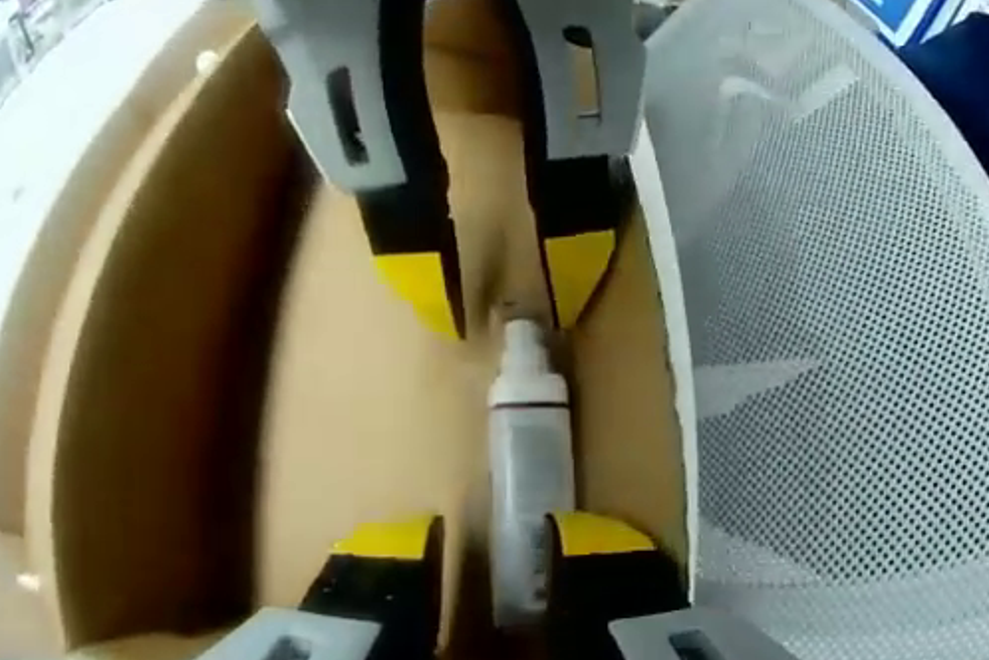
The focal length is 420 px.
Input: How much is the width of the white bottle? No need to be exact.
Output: 3 cm
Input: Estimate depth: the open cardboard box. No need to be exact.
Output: 11 cm
